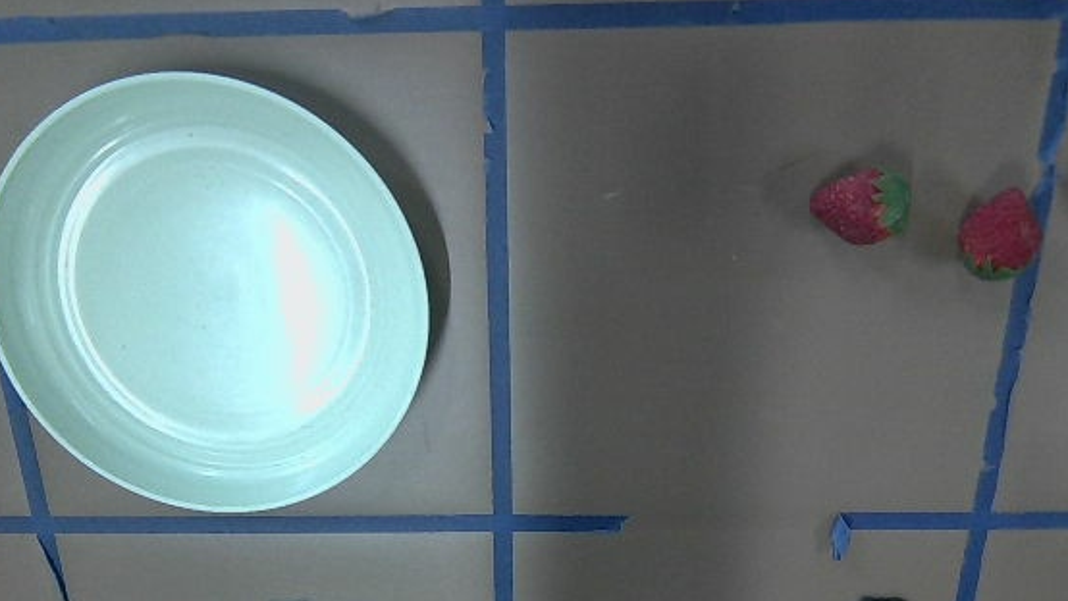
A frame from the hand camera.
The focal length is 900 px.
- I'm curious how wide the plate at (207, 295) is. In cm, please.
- Approx. 19.7 cm
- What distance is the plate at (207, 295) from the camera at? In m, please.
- Approx. 0.415 m
